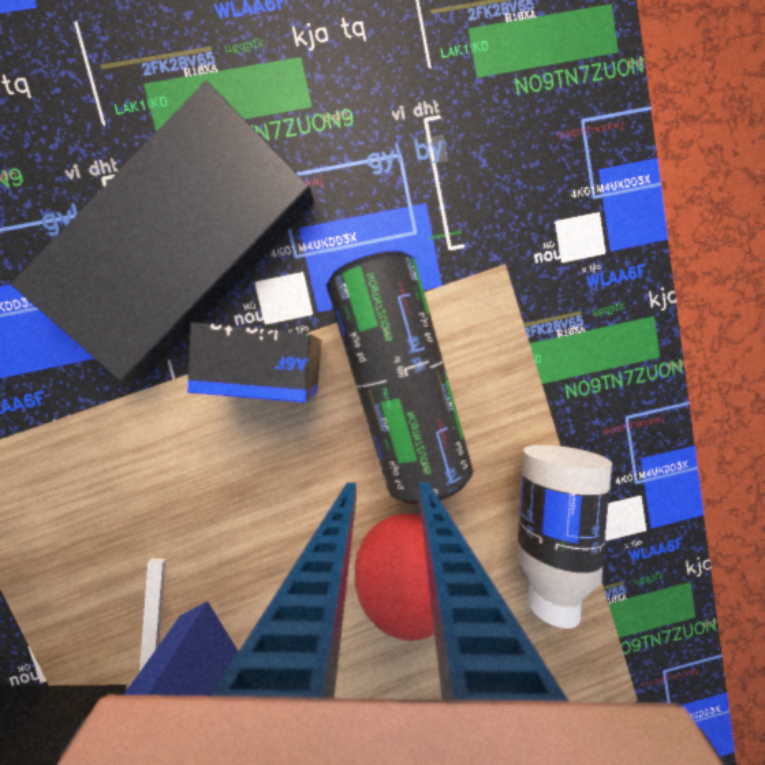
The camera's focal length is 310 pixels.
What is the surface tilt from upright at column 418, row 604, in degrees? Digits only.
81
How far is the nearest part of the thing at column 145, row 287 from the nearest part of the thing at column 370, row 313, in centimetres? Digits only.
4.7
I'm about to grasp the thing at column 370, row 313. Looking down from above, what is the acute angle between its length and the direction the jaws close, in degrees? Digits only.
74
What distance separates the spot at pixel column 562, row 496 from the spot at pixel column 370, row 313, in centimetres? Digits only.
14.9
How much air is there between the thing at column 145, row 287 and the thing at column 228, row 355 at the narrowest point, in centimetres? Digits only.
1.7
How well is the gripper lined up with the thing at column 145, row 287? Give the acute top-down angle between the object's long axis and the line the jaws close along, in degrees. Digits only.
45
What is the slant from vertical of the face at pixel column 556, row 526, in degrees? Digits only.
52
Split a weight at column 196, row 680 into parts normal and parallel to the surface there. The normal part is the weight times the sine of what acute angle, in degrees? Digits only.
0
